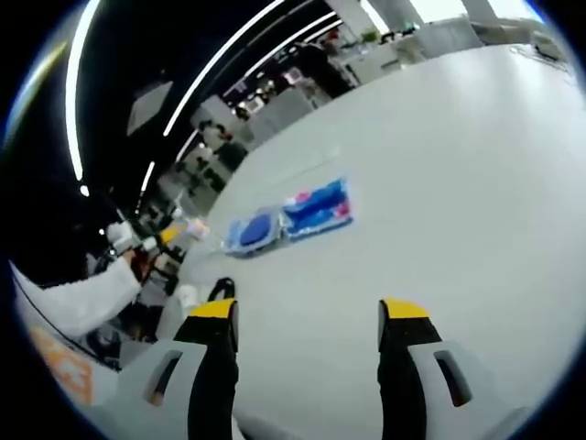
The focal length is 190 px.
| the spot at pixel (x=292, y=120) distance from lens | 1071 mm. |
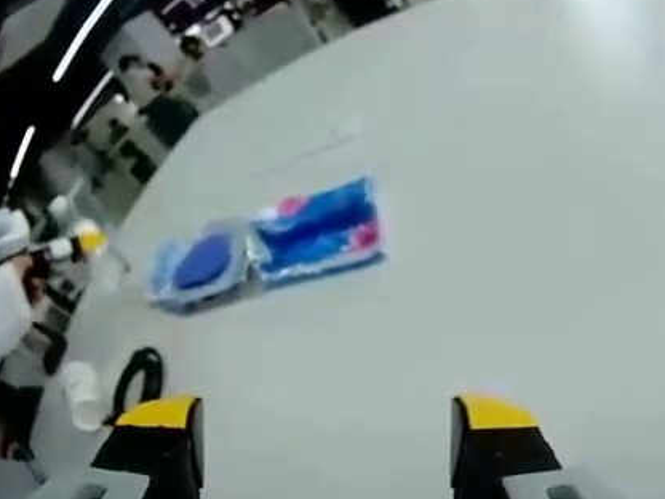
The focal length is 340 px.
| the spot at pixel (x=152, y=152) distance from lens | 3964 mm. |
